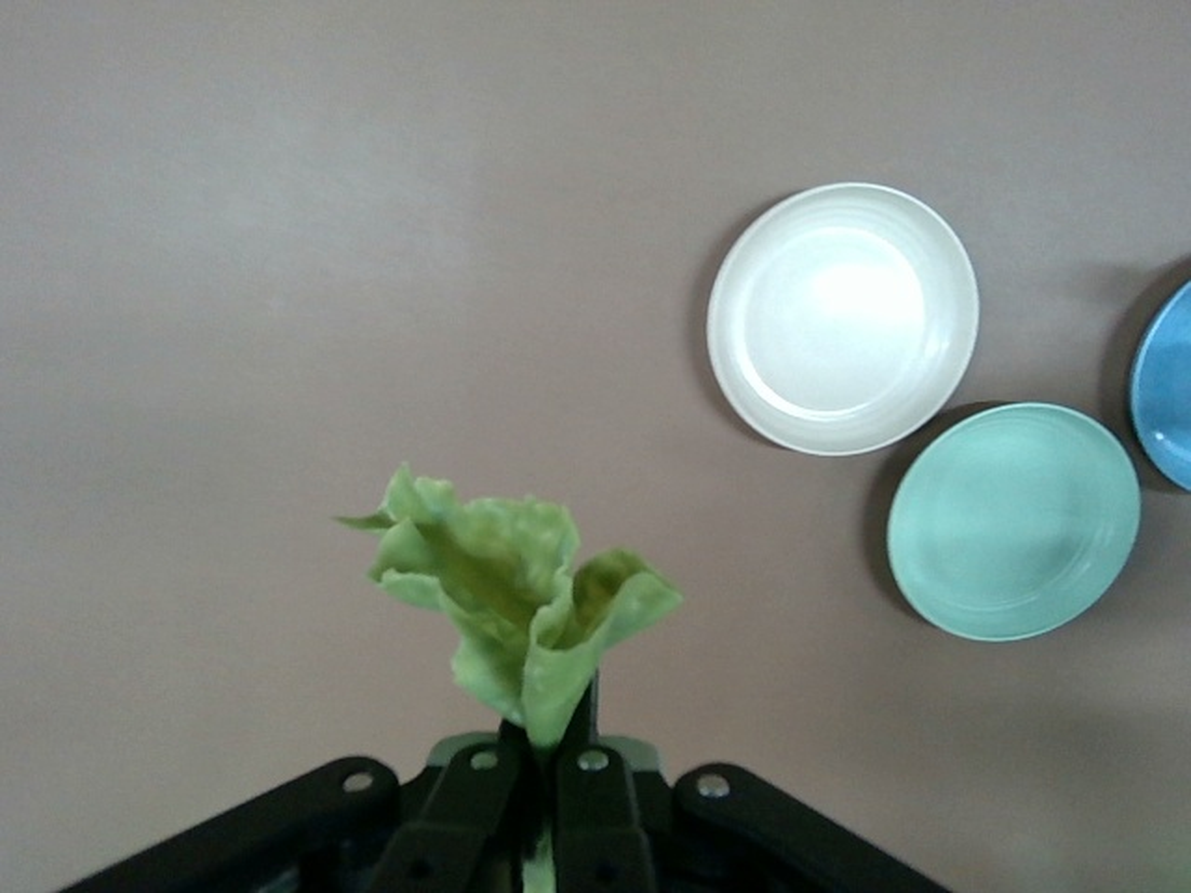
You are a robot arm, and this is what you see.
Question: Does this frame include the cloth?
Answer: Nope.

Question: Locate the lettuce and estimate the distance from the camera (inches).
Answer: (512, 596), 5.5 inches

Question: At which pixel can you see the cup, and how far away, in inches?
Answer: I don't see the cup anywhere in the frame.

Question: Point to a beige plate, then give the depth in inches.
Answer: (842, 317), 21.3 inches

